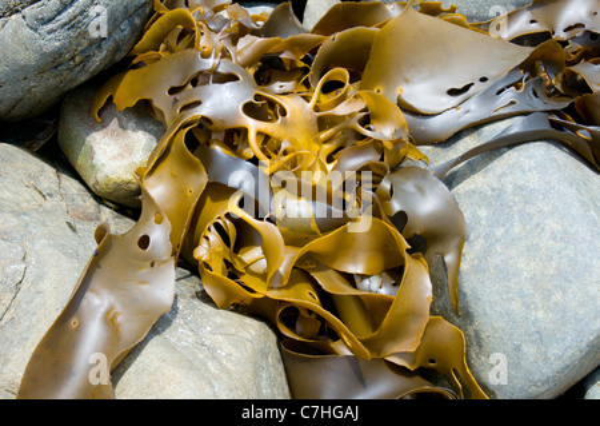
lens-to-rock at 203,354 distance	1.29 m.
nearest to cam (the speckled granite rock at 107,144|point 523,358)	Point 523,358.
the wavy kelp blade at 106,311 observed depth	1.28 m.
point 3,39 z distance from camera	1.47 m.
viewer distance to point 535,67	1.63 m.
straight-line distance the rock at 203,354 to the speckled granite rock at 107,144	0.47 m.
